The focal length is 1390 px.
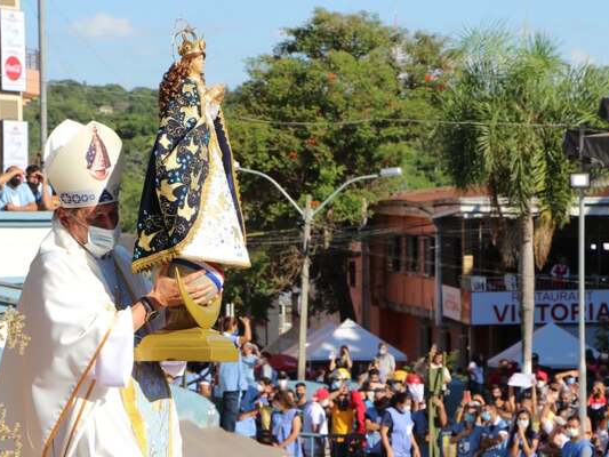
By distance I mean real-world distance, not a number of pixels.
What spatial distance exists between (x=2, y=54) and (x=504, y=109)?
57.5 ft

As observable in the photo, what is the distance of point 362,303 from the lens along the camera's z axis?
49647mm

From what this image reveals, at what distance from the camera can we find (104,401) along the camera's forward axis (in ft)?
16.6

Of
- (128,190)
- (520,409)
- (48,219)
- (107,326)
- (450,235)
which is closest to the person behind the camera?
(107,326)

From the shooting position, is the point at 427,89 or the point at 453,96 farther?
the point at 427,89

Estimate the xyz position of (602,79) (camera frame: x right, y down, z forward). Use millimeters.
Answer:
(5924, -2962, 27552)

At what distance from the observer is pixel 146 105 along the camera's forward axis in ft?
207

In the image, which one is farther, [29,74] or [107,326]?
[29,74]

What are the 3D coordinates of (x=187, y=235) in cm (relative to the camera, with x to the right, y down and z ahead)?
(-42, 3, 505)

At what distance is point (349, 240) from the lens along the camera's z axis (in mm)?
44588

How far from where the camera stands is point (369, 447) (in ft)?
53.6

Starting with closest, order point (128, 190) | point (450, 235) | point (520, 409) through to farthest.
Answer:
point (520, 409)
point (450, 235)
point (128, 190)

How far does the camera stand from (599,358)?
2794 centimetres

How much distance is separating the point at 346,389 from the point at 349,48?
27.4 metres

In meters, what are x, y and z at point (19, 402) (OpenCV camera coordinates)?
(-1.07, 0.65, 5.21)

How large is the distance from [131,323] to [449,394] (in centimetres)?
2051

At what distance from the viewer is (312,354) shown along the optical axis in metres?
31.6

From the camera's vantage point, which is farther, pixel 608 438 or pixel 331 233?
pixel 331 233

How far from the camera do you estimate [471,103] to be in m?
28.0

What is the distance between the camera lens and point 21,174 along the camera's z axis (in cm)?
1514

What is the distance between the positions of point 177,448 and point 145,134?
1537 inches

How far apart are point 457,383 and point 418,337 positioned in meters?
20.3

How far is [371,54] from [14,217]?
31.6m
